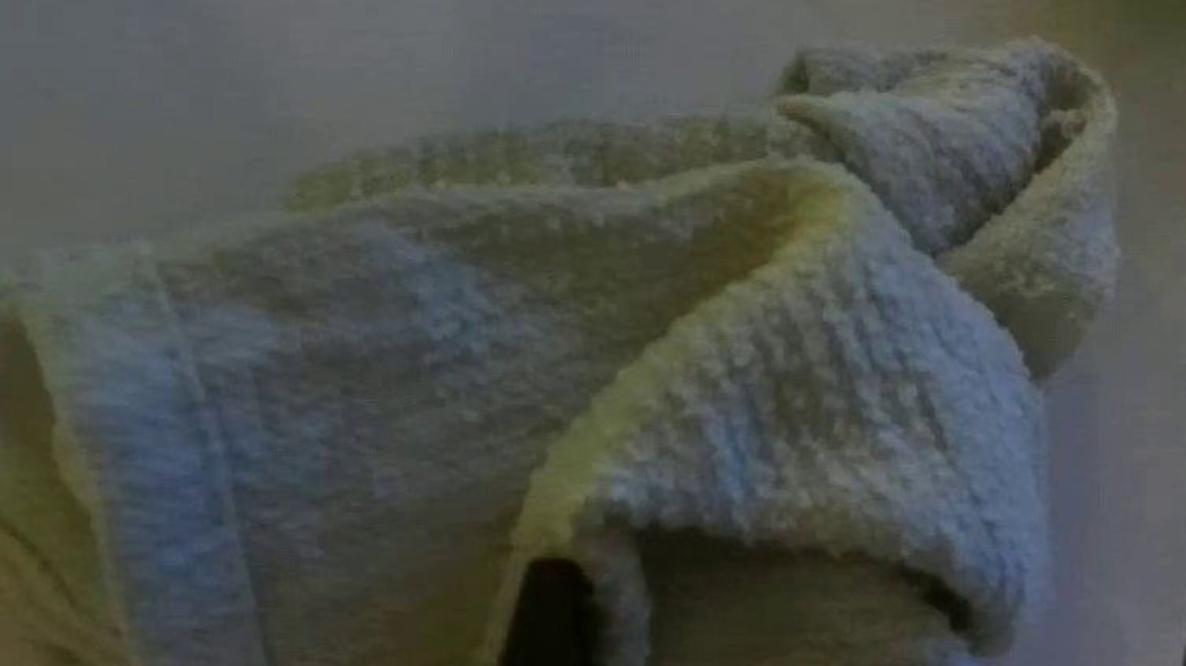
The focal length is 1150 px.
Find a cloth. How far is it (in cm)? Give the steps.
Position in the image: (369, 416)
Opposite edges: (51, 642), (1041, 407)
Apparent size = sqrt((1041 - 51)**2 + (642 - 407)**2) = 1018 px
Physical size ~ 15.2 cm
Depth = focal length * physical size / apparent size = 1150 * 15.2 / 1018 = 17.2 cm
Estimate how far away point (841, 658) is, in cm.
15.5
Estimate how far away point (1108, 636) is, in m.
0.222
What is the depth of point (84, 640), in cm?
17.2
